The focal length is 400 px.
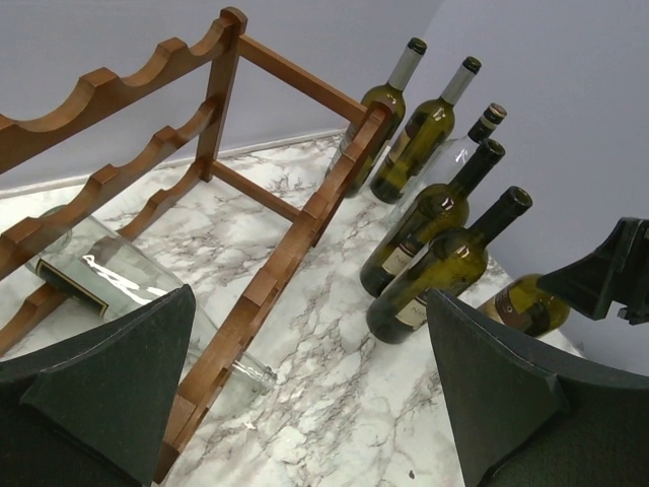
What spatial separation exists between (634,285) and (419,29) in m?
0.667

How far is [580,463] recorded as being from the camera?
63 millimetres

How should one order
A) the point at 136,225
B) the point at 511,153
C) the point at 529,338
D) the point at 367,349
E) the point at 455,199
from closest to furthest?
the point at 529,338 → the point at 455,199 → the point at 136,225 → the point at 367,349 → the point at 511,153

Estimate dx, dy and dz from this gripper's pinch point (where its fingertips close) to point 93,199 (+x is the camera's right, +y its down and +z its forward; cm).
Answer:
(-22.9, -6.8, 24.8)

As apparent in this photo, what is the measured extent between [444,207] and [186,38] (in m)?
0.400

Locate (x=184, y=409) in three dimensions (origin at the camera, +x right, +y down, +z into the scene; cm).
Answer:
(-7.2, 8.1, 19.9)

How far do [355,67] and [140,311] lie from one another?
0.759 m

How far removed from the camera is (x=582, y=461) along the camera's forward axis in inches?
2.46

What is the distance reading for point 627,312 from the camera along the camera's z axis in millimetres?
367

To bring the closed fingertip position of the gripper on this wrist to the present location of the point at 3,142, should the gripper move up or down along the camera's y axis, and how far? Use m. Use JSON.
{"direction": "up", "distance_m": 0.092}

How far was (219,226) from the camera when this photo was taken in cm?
60.6

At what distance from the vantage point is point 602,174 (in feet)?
2.212

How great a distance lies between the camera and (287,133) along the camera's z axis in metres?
0.791

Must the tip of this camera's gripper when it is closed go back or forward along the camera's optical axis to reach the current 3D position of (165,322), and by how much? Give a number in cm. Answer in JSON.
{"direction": "back", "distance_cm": 2.6}

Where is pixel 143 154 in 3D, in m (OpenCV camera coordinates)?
(-0.213, -0.109, 0.457)

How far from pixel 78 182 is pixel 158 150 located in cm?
18.2

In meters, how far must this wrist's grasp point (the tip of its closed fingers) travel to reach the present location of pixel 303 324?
0.421

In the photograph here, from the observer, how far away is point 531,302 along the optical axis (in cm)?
46.5

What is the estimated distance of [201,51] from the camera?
1.430 feet

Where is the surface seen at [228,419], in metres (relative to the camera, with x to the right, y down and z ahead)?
(-0.113, 0.194, 0.449)

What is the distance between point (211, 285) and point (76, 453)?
1.556ft

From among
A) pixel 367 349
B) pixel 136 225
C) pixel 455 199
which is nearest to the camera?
pixel 455 199

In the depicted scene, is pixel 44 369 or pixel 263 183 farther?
pixel 263 183

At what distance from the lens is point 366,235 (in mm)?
717

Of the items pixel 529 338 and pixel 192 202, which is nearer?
pixel 529 338

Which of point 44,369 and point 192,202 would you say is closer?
point 44,369

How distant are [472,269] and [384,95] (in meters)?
0.310
